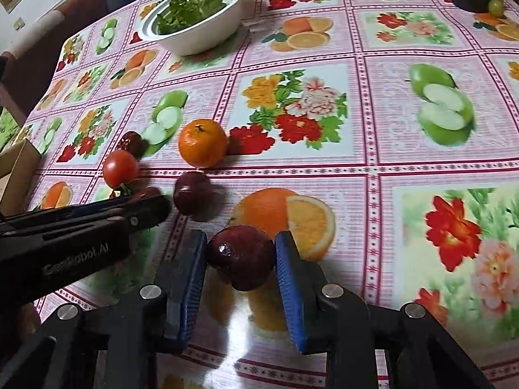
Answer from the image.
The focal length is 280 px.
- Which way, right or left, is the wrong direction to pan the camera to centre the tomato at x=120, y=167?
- right
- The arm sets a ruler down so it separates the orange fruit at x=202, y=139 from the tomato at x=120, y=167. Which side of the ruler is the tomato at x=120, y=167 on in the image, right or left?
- left
